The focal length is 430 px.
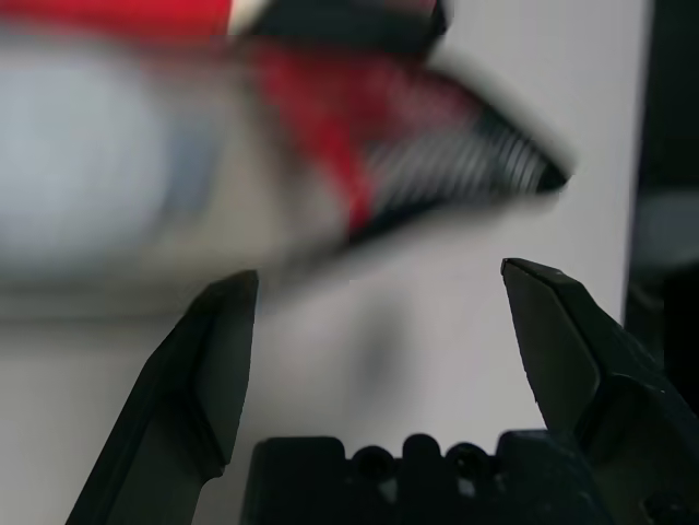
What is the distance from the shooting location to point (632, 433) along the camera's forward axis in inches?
2.84

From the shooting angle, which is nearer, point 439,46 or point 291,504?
point 291,504

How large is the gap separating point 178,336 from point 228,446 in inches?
1.02

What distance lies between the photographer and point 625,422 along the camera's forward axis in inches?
2.90

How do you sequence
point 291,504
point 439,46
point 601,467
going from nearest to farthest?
point 291,504 < point 601,467 < point 439,46

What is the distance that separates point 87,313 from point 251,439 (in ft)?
0.248

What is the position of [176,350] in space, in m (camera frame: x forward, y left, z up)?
(0.084, 0.034, -0.017)

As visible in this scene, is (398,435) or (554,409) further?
(398,435)

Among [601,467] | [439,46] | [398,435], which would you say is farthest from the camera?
[439,46]

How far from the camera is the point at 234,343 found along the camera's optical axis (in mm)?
102

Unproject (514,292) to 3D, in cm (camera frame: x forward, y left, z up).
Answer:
(11.6, -4.5, -0.7)

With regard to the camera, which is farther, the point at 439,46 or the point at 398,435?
the point at 439,46

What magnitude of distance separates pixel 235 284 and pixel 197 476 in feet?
0.144

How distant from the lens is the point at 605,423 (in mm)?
77

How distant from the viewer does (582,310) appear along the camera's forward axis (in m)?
0.089

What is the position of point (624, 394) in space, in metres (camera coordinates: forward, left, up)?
(0.073, -0.047, -0.022)

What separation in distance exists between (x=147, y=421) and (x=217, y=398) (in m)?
0.020

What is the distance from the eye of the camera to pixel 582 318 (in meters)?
0.087

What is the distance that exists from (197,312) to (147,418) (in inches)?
1.14

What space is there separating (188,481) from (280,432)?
0.081m

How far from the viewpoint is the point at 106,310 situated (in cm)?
15.9

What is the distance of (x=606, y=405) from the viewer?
0.075m

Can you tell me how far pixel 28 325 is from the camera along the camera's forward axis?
15.1 centimetres
